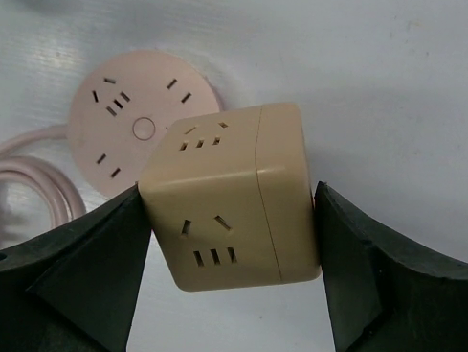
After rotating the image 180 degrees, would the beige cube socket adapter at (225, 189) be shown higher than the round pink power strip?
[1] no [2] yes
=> [2] yes
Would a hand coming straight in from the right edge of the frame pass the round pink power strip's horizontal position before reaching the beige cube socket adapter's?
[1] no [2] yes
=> [1] no
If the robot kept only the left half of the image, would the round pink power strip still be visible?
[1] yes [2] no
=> [1] yes
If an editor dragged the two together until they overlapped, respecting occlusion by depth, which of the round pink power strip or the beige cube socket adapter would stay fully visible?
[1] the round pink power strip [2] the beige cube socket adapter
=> [2] the beige cube socket adapter
